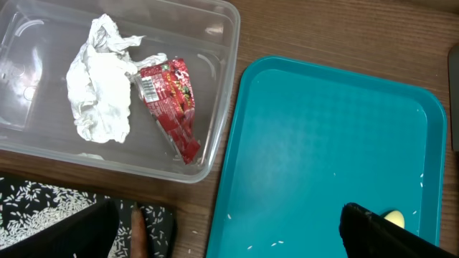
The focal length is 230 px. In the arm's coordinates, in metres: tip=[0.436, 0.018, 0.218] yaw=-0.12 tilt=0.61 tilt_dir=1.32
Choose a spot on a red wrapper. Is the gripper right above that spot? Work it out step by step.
Red wrapper: at (166, 90)
Where the gripper would land: (214, 179)
Offset right in the image ~ -0.064 m
Offset up in the image ~ 0.113 m
Image right, in the arm's axes = (cos(yaw), sin(yaw)) = (cos(-0.12), sin(-0.12)) = (0.993, -0.120)
Image up, in the arm's axes = (-sin(yaw), cos(yaw)) = (0.120, 0.993)
Move = offset right * image right + offset up * image up = -0.064 * (0.993, -0.120) + 0.113 * (0.120, 0.993) = (-0.050, 0.120) m
New position = tip + move = (0.436, 0.018) + (-0.050, 0.120) = (0.386, 0.138) m
Length of the move = sqrt((-0.050)**2 + 0.120**2) = 0.130 m
Lined up (within 0.02 m)? 0.130 >= 0.02, so no
